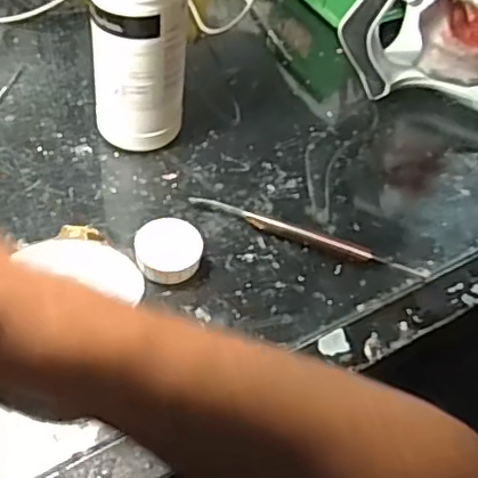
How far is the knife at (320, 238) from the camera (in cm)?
46.9
